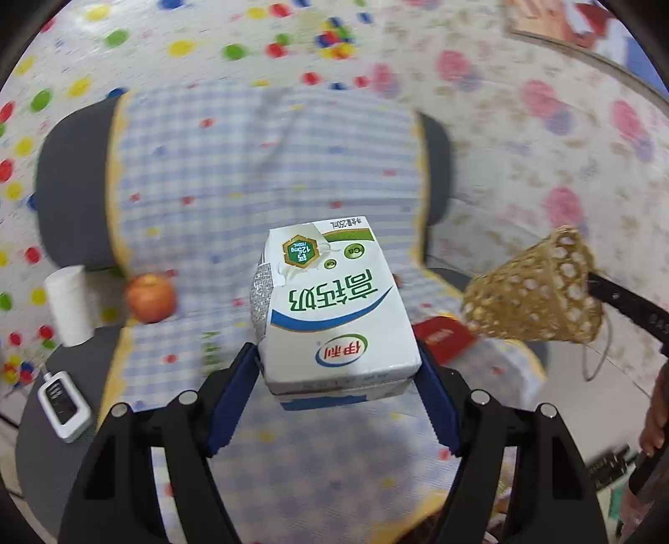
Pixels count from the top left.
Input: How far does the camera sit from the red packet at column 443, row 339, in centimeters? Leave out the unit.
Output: 32.2
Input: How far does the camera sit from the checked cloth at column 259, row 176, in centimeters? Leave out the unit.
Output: 34.4
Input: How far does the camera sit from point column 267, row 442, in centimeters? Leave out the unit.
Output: 19.1
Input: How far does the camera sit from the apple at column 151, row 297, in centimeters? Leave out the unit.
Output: 29.7
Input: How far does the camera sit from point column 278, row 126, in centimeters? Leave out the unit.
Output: 33.7
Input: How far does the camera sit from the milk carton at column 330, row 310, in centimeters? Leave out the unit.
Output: 10.7
